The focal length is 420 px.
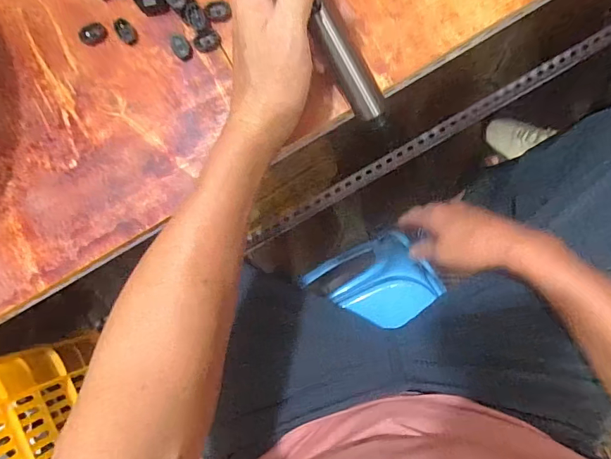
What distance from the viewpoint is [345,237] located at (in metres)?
0.987

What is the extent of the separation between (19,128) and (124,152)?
9.9 centimetres

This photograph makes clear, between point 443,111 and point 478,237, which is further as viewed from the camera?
point 443,111

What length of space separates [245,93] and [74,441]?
0.230m

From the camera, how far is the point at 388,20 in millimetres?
338

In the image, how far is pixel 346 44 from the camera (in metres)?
0.298

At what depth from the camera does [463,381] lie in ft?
1.381

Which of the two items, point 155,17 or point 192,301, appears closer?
point 192,301

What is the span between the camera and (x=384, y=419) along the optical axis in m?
0.373

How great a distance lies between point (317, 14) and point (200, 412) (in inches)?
10.66

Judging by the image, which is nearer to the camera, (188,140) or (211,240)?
(211,240)

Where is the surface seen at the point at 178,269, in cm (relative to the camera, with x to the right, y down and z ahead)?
(-8.0, 2.5, 26.2)

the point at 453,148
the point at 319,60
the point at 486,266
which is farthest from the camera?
the point at 453,148

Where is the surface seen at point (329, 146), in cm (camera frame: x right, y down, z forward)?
(5.2, -18.0, 90.3)

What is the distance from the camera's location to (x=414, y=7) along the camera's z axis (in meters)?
0.337

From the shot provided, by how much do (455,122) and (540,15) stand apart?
15.47 inches

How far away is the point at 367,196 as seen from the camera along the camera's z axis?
3.136 ft

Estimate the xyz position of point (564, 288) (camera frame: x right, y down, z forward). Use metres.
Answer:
(0.226, 0.052, 0.365)

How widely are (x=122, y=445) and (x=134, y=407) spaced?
0.73 inches

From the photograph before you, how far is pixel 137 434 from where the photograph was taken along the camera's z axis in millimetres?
224

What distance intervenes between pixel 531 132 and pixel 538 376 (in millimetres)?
636

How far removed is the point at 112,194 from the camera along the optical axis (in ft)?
1.169

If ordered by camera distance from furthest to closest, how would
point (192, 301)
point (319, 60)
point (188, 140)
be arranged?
point (188, 140), point (319, 60), point (192, 301)
